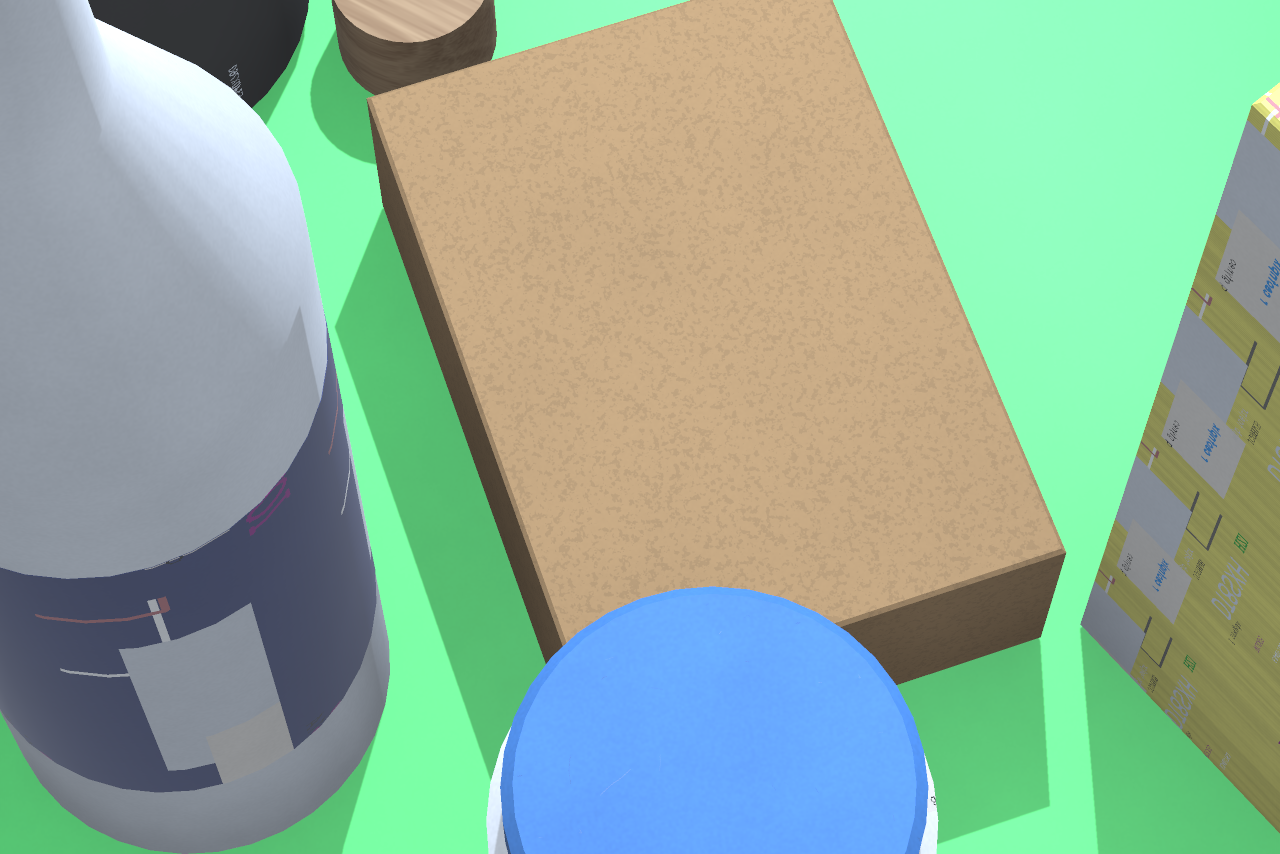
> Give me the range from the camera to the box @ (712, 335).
26.5in
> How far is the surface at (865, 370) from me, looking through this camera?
26.4in
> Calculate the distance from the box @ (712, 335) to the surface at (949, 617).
2.8in
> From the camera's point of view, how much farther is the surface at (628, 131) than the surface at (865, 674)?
5.2in
